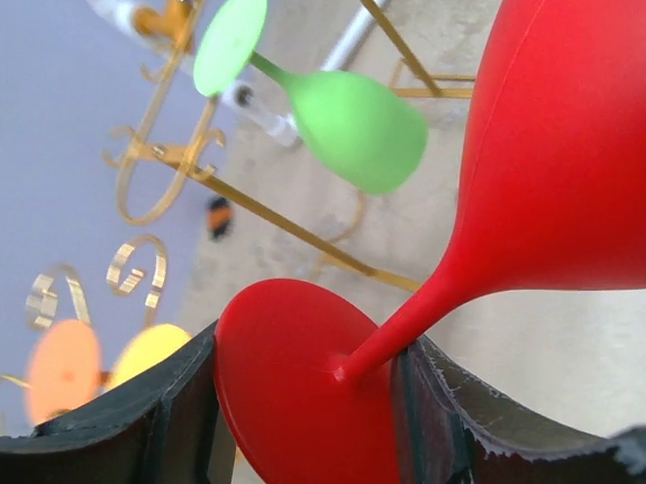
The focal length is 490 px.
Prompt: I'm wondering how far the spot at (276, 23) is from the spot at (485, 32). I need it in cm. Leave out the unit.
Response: 42.9

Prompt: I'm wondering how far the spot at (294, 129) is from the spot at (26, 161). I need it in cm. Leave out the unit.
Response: 36.1

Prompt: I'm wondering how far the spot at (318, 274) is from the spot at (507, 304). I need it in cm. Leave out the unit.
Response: 25.5

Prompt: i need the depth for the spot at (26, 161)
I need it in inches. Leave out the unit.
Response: 25.0

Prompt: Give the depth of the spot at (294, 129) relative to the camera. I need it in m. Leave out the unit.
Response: 0.743

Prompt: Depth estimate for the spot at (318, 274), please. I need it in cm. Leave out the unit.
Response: 65.6

